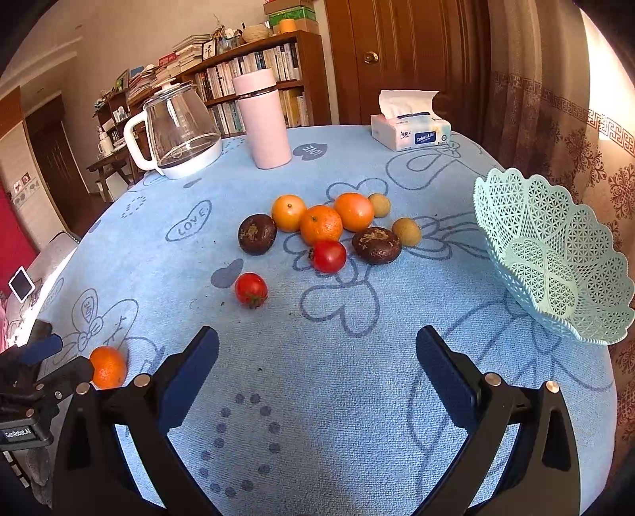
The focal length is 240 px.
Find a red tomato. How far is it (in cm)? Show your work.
Pixel: (250, 287)
Edge pixels: (237, 279), (265, 300)
Span in pixels = √((265 − 237)² + (300 − 279)²) = 35 px
Actual span ≈ 2.8 cm
Distance from the camera = focal length × actual span / span in pixels = 240 × 2.8 / 35 = 19.2 cm
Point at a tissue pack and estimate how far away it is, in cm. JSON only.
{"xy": [406, 124], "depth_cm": 33.7}
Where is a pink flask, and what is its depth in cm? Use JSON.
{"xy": [258, 99], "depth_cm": 28.8}
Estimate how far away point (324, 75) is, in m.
1.01
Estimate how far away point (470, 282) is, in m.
0.18
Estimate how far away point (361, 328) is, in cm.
16.7
